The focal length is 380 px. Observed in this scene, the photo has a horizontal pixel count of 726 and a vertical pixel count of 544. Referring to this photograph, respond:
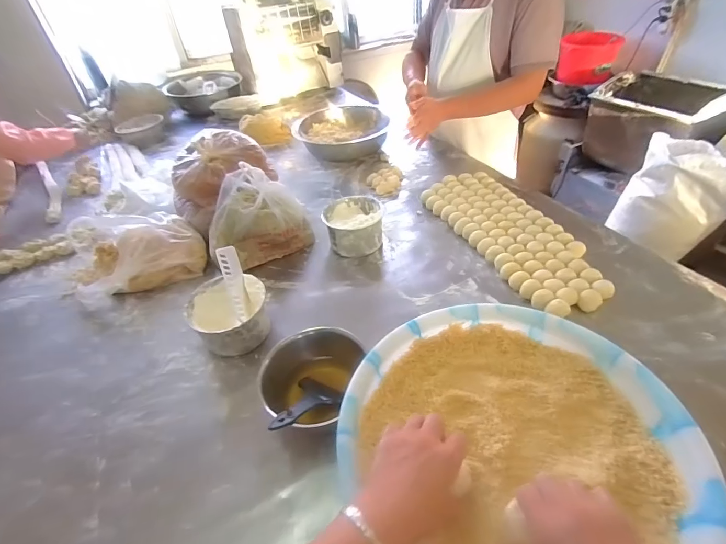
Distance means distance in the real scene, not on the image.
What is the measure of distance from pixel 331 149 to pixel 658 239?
4.710ft

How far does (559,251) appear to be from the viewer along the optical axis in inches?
33.44

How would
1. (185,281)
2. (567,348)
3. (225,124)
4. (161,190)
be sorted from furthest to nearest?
(225,124)
(161,190)
(185,281)
(567,348)

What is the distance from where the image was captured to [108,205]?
1.160 meters

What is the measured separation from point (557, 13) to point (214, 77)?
149.9cm

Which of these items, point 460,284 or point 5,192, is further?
point 5,192

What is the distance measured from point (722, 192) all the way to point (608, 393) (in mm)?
1451

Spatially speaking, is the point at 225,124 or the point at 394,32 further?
the point at 394,32

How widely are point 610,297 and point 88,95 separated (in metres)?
2.210

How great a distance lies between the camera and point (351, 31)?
84.51 inches

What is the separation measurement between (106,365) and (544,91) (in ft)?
7.818

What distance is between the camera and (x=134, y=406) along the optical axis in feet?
2.230

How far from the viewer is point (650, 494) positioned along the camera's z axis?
43.2 centimetres

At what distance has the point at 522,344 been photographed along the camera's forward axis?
1.935 ft

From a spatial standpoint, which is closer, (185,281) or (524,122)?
(185,281)

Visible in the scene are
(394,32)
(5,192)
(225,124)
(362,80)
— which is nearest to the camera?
(5,192)

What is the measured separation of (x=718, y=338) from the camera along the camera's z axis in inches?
26.18

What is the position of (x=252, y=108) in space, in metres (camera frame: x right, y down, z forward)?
(-0.479, -0.712, 1.675)

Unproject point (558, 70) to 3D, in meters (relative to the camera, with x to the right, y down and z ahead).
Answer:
(1.088, -1.123, 2.142)

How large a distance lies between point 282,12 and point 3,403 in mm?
1642

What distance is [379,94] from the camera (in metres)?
2.244

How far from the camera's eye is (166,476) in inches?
23.88

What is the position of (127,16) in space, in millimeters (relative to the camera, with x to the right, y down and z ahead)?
(-1077, -1171, 1763)
